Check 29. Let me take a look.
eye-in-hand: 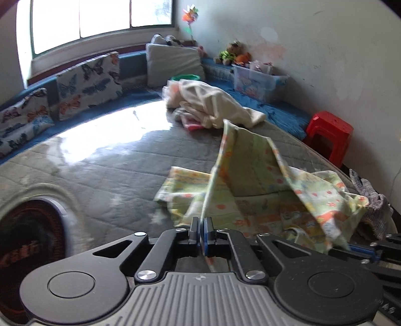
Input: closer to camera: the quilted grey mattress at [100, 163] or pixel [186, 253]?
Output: The closer one is pixel [186, 253].
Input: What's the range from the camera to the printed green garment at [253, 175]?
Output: 246 mm from the camera.
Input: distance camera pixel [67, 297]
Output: About 39 mm.
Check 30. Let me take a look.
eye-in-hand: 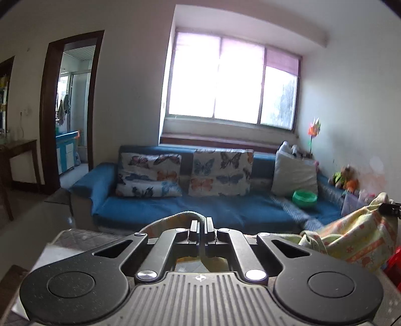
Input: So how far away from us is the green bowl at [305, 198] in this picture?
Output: That's 1602 mm.
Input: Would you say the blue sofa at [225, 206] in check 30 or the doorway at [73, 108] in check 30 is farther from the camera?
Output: The doorway is farther.
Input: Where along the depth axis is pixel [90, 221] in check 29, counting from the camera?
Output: The depth is 217 mm.
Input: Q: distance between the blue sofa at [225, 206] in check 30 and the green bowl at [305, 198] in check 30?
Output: Around 800 mm.
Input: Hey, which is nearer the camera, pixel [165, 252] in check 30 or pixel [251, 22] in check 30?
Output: Going with pixel [165, 252] in check 30.
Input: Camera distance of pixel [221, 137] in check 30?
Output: 2487 mm, roughly.
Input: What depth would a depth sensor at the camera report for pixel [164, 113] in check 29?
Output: 447 mm.
